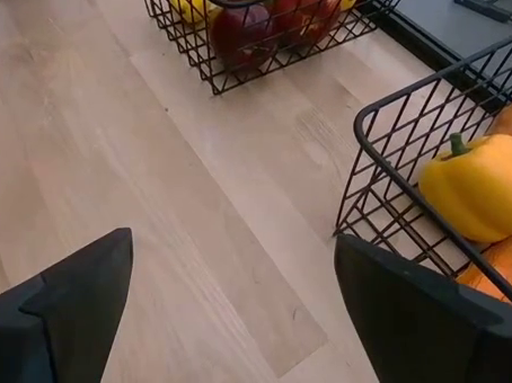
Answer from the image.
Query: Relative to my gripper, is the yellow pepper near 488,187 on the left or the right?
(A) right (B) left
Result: A
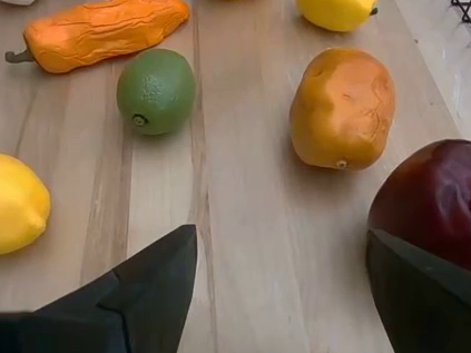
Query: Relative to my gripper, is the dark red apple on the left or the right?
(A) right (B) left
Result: A
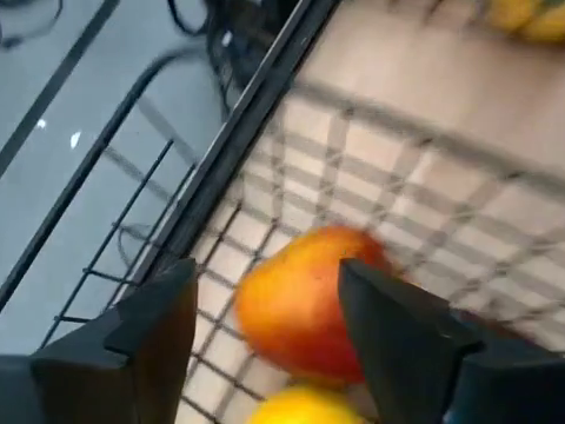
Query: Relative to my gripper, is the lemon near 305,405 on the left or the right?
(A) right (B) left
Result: A
